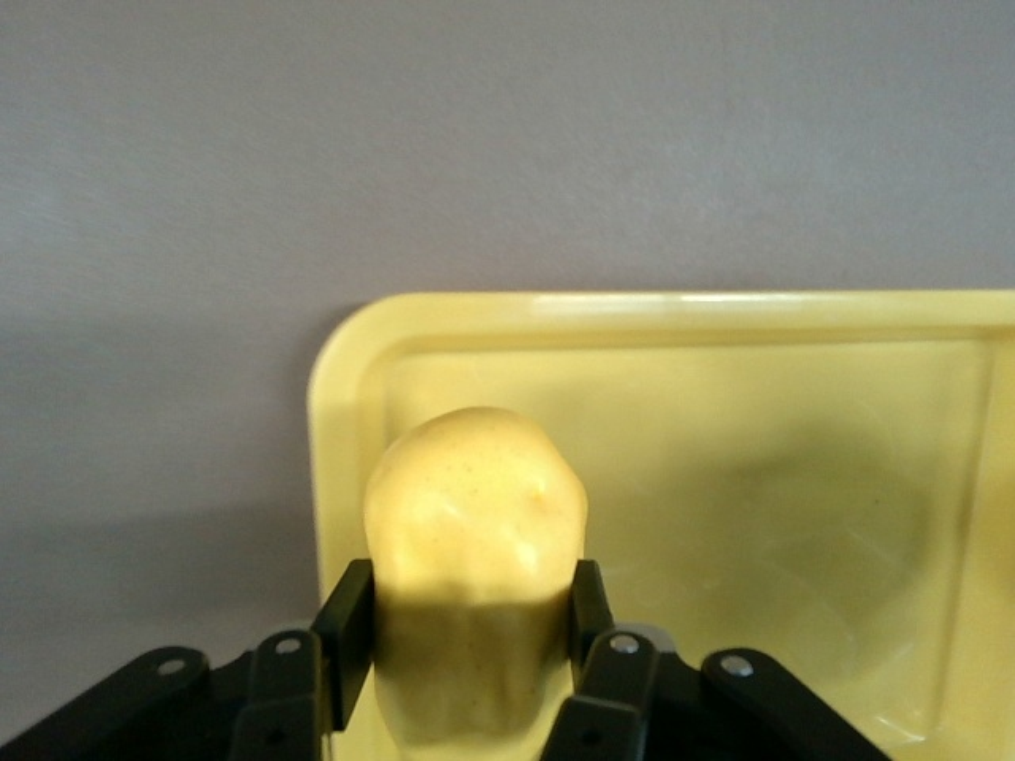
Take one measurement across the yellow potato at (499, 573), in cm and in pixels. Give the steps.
Physical span: about 4.6 cm
Edges: (376, 584), (574, 567)
Apparent span = sqrt((574 - 376)^2 + (584 - 567)^2) = 199 px
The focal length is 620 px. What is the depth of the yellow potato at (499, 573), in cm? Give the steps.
Distance = focal length * physical span / apparent span = 620 * 4.6 / 199 = 14.3 cm
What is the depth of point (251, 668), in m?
0.11
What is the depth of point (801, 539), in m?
0.27
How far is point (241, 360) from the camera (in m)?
0.22
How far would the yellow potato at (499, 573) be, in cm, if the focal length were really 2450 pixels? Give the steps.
Distance = focal length * physical span / apparent span = 2450 * 4.6 / 199 = 56.6 cm
